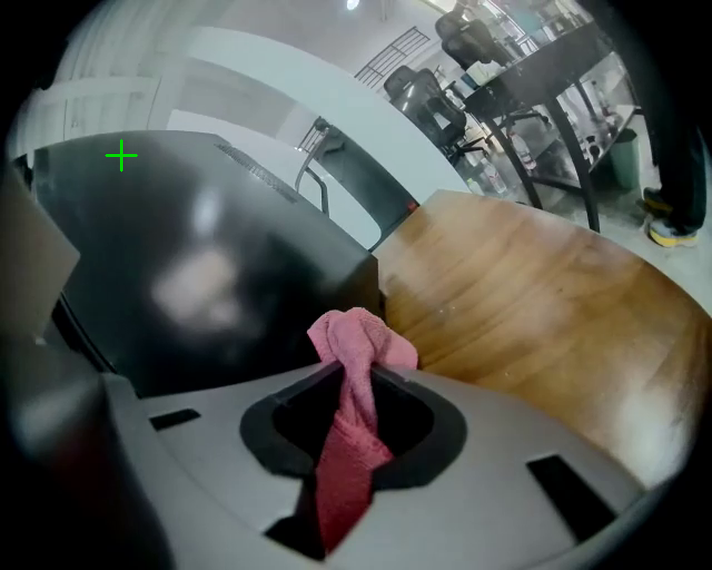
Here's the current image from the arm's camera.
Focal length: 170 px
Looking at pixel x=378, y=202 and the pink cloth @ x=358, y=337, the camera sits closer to the pink cloth @ x=358, y=337.
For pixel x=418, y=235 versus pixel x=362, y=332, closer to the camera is pixel x=362, y=332.
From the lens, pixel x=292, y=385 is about 7.1cm away.
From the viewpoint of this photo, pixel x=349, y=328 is 10.4cm away.
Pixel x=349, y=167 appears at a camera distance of 101.9cm.
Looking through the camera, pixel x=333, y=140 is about 92.1cm away.
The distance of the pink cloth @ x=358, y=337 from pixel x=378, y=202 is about 119.8cm.
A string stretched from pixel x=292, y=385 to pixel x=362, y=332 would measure 5.1cm.
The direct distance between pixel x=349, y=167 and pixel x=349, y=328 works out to 121.9cm.
